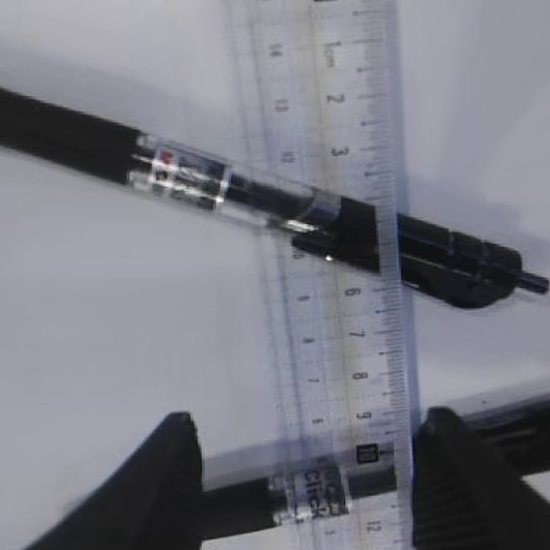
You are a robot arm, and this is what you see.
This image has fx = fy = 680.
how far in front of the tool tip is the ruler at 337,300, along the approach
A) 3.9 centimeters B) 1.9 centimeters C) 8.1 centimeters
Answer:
A
